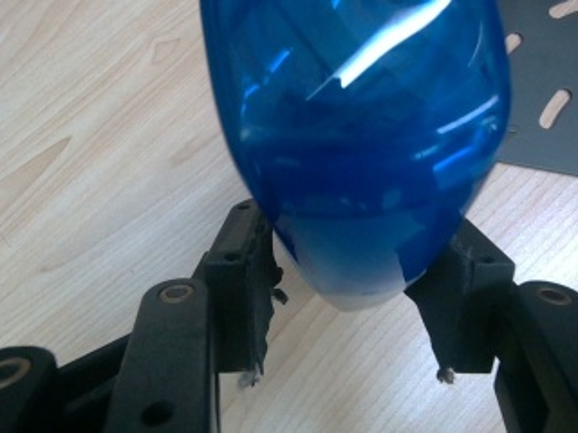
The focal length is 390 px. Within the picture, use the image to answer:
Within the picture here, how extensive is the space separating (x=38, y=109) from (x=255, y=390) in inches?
7.85

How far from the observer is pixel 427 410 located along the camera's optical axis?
7.23 inches

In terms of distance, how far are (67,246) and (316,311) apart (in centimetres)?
13.8

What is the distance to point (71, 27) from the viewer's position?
23.9 centimetres

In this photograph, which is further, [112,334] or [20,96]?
[20,96]

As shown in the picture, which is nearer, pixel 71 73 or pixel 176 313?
pixel 176 313

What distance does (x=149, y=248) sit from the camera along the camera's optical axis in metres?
0.211

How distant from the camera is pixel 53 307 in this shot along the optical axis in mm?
210

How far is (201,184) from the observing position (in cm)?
21.3

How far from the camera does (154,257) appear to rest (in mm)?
209

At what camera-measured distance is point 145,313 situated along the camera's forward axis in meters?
0.067

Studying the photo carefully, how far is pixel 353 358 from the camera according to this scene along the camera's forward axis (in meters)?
0.191

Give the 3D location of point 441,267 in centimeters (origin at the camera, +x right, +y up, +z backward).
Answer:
(3.4, -1.1, -8.5)

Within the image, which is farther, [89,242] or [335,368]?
[89,242]

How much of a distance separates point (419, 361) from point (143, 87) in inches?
8.26

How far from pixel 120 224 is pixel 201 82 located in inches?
3.58

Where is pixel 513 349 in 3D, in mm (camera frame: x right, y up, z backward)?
(41, -24, -69)

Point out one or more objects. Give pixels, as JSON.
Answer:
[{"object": "blue bottle", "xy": [354, 136]}]
